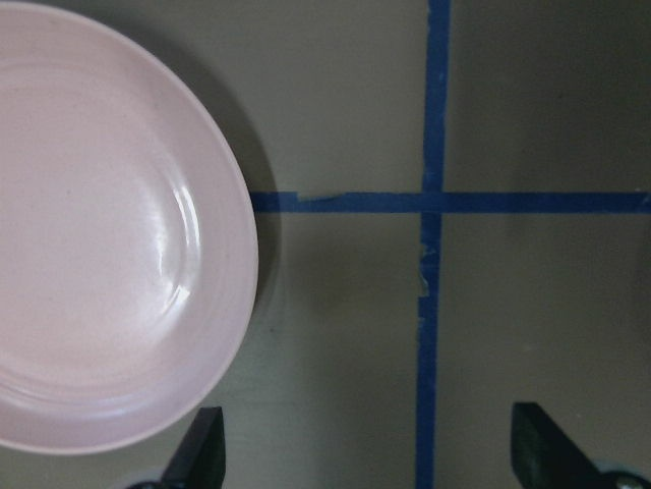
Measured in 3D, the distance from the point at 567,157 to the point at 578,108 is 2.2 cm.
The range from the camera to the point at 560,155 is 21.9 cm.
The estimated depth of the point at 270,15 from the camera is 21.0 cm.
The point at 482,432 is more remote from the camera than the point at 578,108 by 3.3 cm.
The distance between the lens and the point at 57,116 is 21.7 cm.
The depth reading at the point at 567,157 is 21.9 cm.
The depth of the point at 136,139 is 21.8 cm.
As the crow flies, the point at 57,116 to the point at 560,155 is 23.4 cm.
